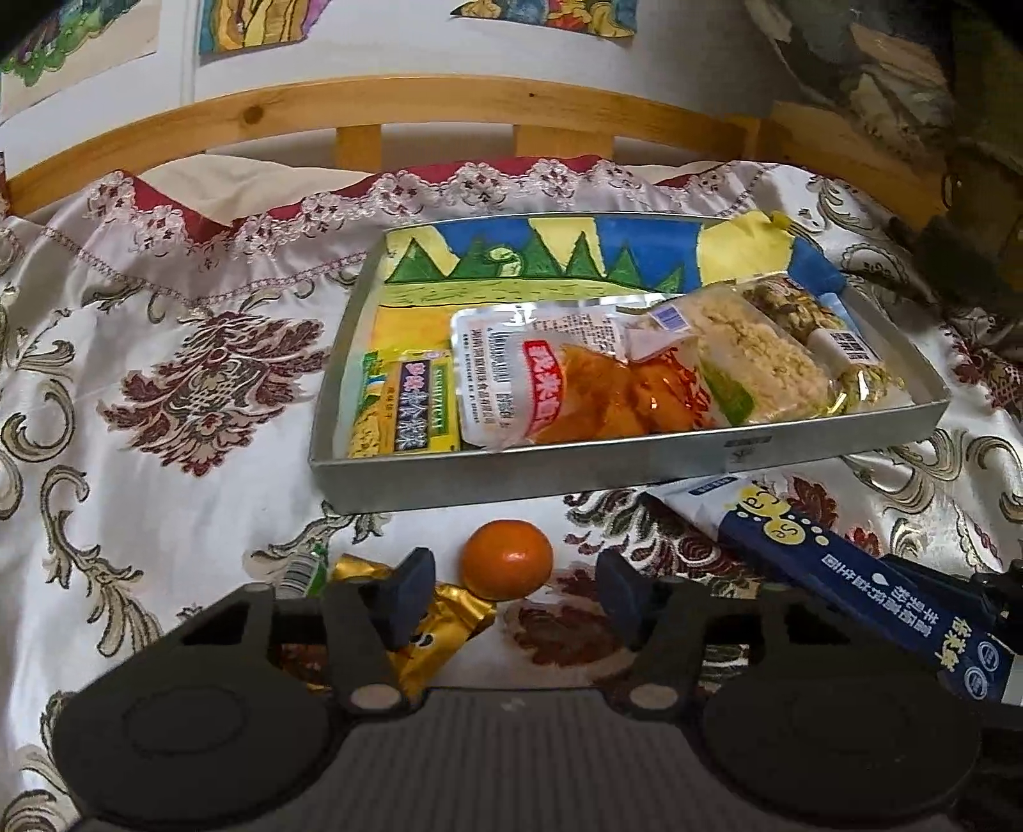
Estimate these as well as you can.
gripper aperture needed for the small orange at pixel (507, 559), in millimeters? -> Looks like 34 mm.
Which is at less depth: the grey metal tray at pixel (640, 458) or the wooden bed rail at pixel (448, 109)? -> The grey metal tray is nearer.
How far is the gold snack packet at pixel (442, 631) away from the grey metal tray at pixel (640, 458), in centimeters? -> Close to 10.2 cm.
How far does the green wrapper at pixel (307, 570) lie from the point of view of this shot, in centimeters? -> 16.6 cm from the camera.
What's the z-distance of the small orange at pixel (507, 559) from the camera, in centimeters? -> Depth: 16.0 cm.
